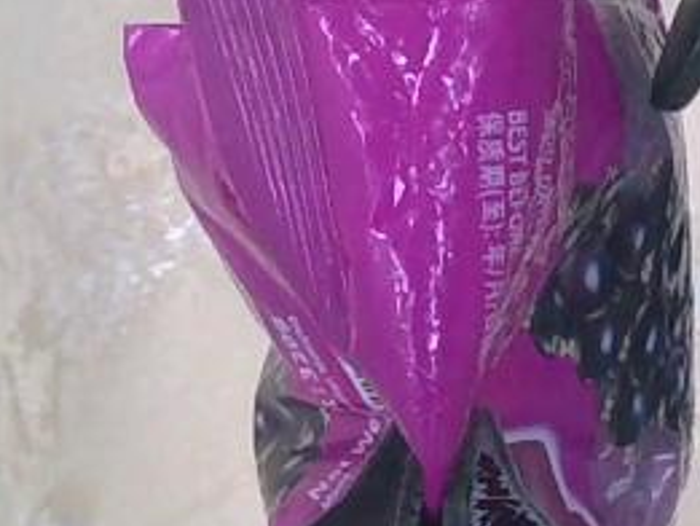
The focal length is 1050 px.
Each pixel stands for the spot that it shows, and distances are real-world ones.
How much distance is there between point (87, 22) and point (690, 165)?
0.26 meters

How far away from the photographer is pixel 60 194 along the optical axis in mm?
450

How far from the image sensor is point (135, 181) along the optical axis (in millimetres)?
446

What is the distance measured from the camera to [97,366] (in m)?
0.43

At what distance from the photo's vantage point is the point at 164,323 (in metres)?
0.43

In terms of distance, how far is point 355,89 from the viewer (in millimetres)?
105

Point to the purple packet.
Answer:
(438, 197)

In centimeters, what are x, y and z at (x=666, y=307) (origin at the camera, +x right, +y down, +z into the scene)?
(5.7, 0.8, 18.2)

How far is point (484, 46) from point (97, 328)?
13.84 inches

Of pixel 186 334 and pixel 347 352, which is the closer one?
pixel 347 352

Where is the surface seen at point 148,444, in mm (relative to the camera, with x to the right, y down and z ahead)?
(-77, 70, 421)

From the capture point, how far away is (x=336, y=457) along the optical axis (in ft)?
0.44

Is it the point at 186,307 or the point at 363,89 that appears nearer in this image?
the point at 363,89

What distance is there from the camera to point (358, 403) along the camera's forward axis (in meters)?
0.13

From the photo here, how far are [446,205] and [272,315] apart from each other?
35mm

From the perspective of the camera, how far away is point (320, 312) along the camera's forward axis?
4.63 inches

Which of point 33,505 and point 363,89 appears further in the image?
point 33,505

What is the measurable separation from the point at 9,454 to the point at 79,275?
0.07 meters
